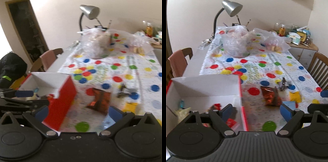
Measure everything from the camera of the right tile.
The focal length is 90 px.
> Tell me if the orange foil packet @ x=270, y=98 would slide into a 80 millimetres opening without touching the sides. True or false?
True
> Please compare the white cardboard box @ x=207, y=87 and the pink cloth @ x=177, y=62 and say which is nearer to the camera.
white cardboard box
